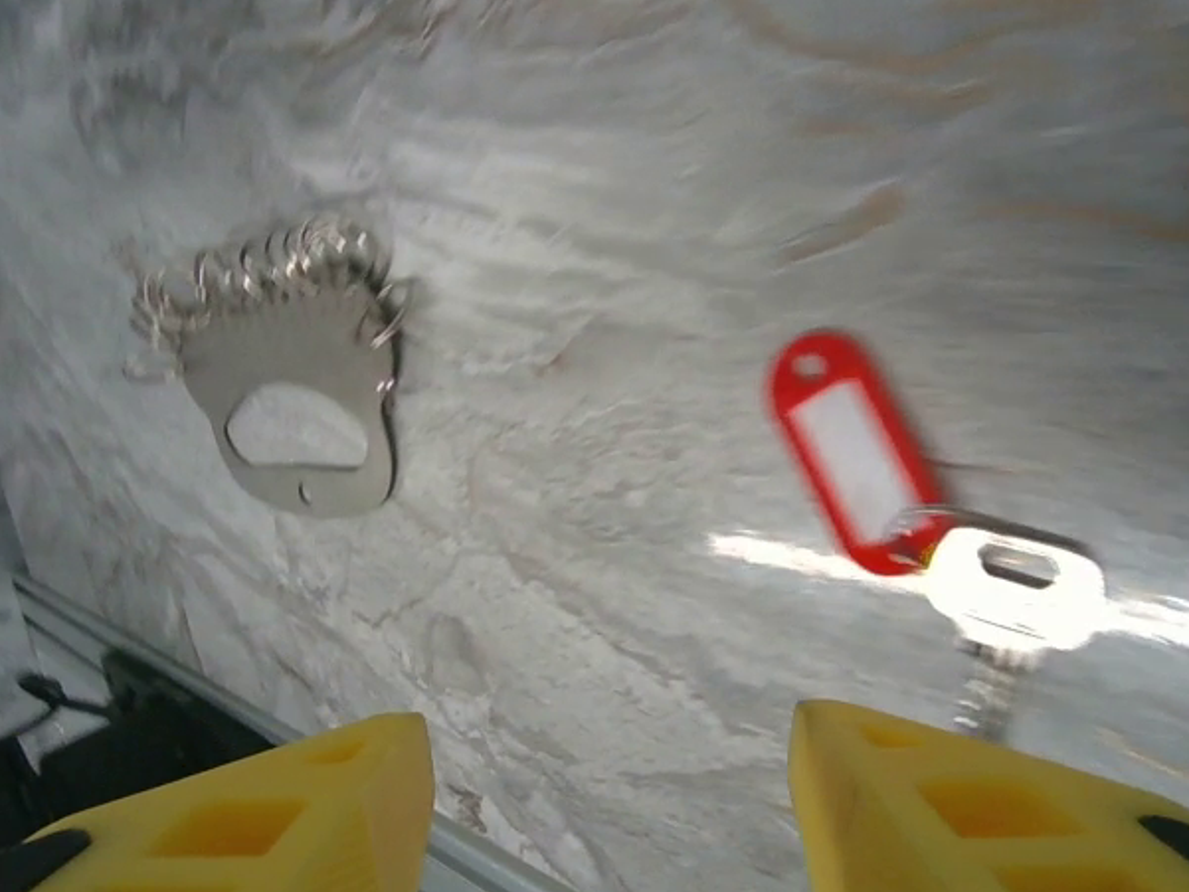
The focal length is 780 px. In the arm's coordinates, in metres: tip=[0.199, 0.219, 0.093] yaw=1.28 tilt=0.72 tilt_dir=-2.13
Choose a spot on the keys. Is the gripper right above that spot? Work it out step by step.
Keys: pixel (895, 495)
Going straight down, the gripper lands at: (859, 551)
Offset right in the image ≈ 0.005 m
Offset up in the image ≈ 0.012 m
Image right, in the arm's axes = (cos(yaw), sin(yaw)) = (cos(1.28), sin(1.28)) = (0.287, 0.958)
Image up, in the arm's axes = (-sin(yaw), cos(yaw)) = (-0.958, 0.287)
Move = offset right * image right + offset up * image up = 0.005 * (0.287, 0.958) + 0.012 * (-0.958, 0.287) = (-0.010, 0.008) m
Target = tip + move = (0.199, 0.219) + (-0.010, 0.008) = (0.189, 0.227) m
Distance to move = sqrt((-0.010)^2 + 0.008^2) = 0.013 m
Lined up (within 0.02 m)? 0.013 < 0.02, so yes
